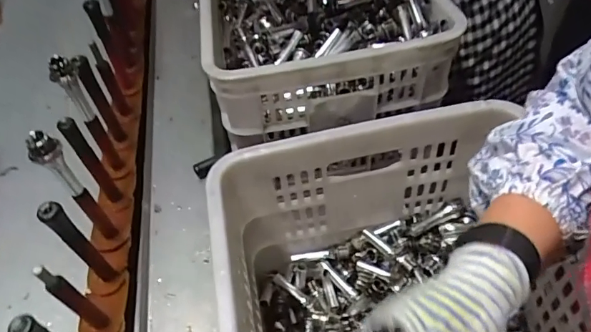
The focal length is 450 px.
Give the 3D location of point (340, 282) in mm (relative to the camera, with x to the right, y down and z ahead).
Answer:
(63, 161, 621)

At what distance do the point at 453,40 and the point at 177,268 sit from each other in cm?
45.5

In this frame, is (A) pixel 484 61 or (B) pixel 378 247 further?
(A) pixel 484 61

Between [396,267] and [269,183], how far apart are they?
200 mm

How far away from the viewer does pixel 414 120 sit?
489 millimetres

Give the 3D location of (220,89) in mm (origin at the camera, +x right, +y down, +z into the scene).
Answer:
(-102, -104, 611)

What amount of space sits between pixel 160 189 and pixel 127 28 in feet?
1.284

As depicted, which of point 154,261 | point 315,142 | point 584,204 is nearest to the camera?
point 584,204

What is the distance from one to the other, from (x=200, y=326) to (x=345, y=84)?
0.370 metres

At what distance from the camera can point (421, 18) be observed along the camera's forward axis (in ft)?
2.140

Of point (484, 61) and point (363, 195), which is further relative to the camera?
point (484, 61)

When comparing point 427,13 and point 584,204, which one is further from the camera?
point 427,13

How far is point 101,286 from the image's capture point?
0.502m

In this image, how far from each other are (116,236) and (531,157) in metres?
0.450

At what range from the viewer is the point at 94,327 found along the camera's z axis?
1.537ft

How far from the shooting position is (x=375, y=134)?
0.492 metres

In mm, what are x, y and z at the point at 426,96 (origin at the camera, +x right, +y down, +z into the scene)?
(195, -104, 669)

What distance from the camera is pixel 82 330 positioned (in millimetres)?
464

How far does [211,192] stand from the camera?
458 millimetres

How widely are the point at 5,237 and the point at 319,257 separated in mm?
426

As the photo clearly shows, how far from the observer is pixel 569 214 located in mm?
327

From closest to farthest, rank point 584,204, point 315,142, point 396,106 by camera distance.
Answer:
point 584,204 < point 315,142 < point 396,106

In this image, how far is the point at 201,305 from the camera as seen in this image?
1.625 feet
